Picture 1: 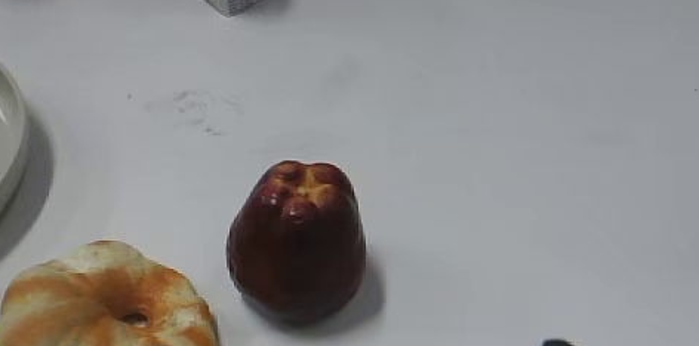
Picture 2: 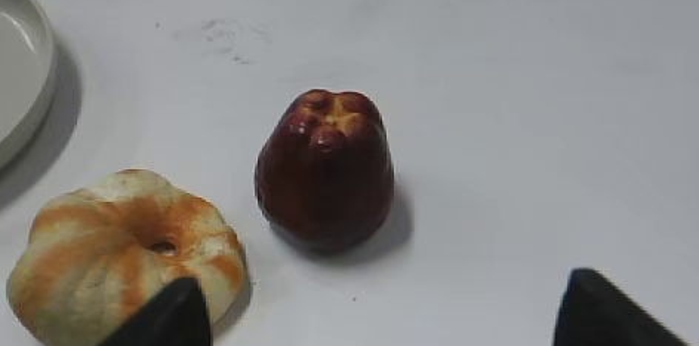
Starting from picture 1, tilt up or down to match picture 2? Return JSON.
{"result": "down"}
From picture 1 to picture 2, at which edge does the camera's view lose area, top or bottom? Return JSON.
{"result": "top"}
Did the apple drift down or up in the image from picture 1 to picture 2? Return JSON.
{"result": "up"}
